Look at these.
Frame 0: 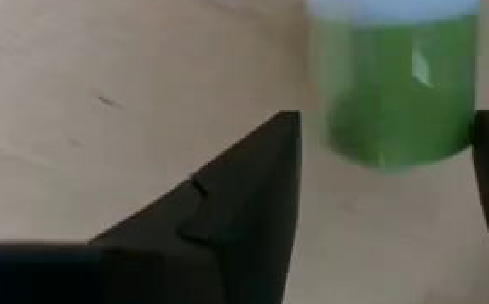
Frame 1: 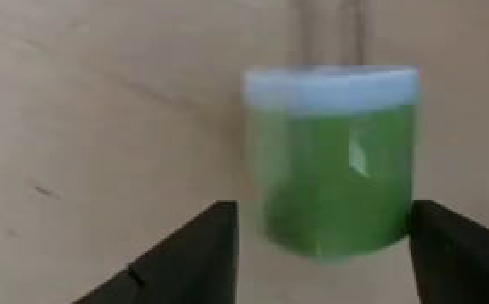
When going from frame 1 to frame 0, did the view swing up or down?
Down.

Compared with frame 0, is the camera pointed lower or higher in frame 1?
Higher.

